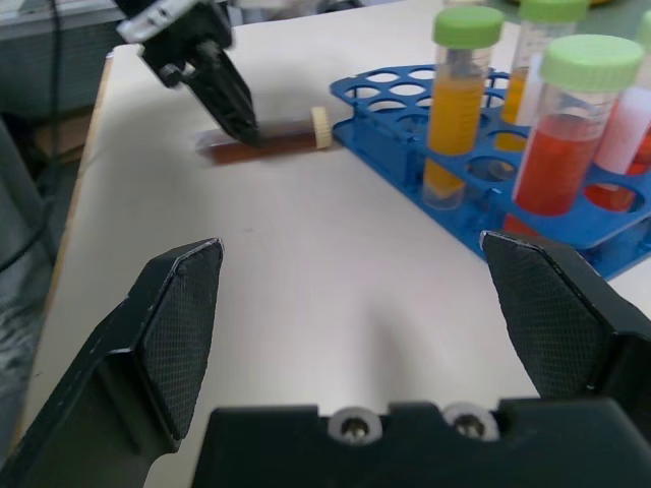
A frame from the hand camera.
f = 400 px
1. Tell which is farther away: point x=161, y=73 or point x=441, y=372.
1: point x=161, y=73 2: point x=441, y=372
1
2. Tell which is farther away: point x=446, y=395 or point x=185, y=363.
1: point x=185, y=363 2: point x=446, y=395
2
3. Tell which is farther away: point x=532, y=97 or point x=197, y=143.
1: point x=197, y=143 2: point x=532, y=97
1
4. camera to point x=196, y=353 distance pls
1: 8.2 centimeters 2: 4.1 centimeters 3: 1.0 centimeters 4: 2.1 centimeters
1
